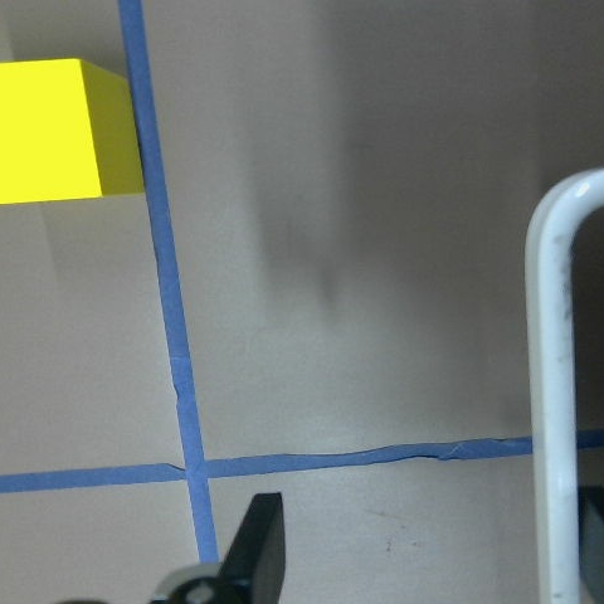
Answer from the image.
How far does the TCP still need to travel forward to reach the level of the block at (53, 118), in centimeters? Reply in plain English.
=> Depth-wise, along the approach, the block at (53, 118) lies in front of the fingers by 7.0 cm.
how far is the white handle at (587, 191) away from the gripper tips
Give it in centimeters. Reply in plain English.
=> The distance separating the white handle at (587, 191) from the fingertips is 9.4 cm.
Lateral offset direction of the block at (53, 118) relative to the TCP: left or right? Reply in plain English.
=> In this image, the block at (53, 118) sits on the gripper's left.
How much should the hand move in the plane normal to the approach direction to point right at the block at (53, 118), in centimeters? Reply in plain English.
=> Aligning the claw with the block at (53, 118) in the tool frame takes 13.5 cm to the left and 11.9 cm up.
